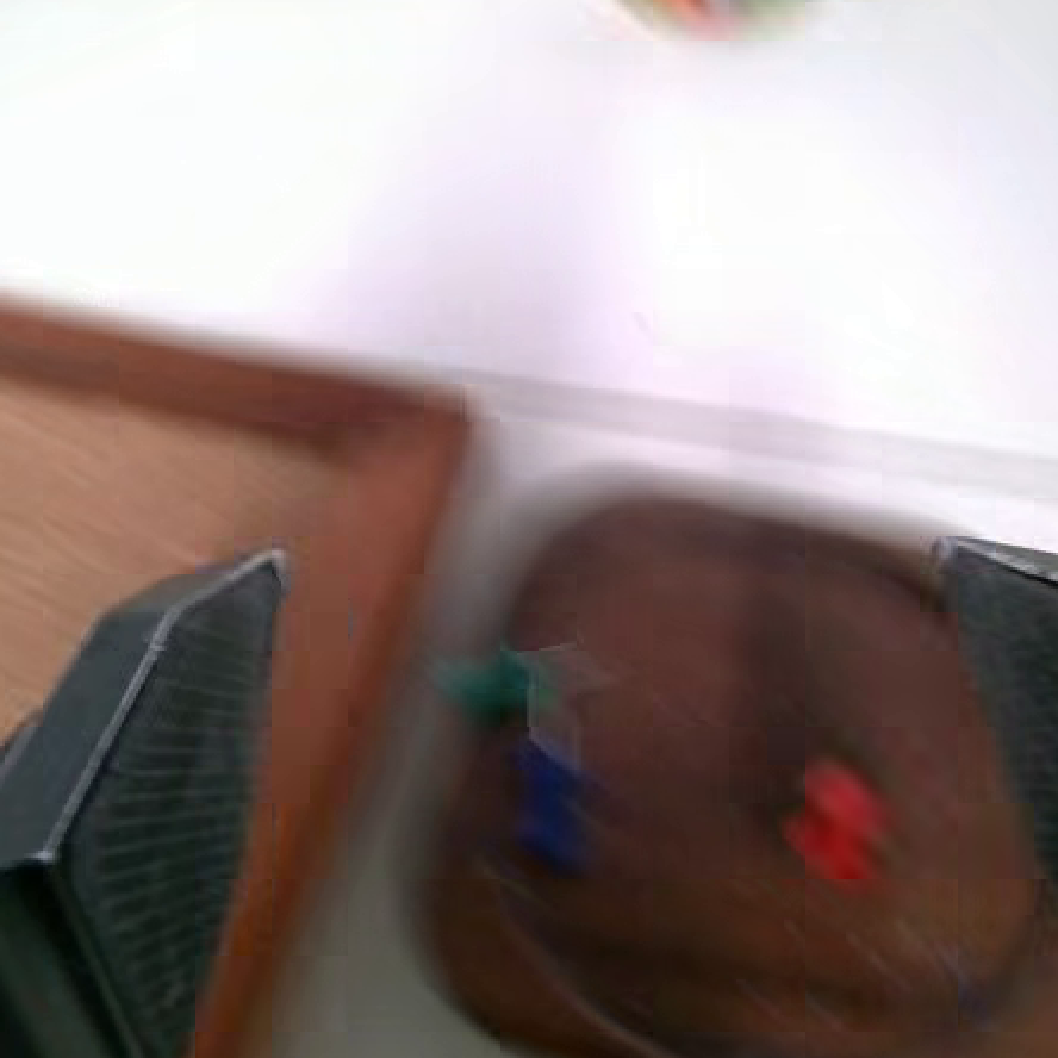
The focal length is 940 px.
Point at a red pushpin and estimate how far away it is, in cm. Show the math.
Position in the image: (837, 832)
Edge pixels: (820, 874), (860, 780)
Size in the image = √((860 − 820)² + (874 − 780)²) = 102 px
Real size ≈ 1.5 cm
Depth = focal length × real size / size in the image = 940 × 1.5 / 102 = 13.8 cm
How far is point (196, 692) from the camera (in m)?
0.074
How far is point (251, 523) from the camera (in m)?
0.156
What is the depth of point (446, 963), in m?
0.124
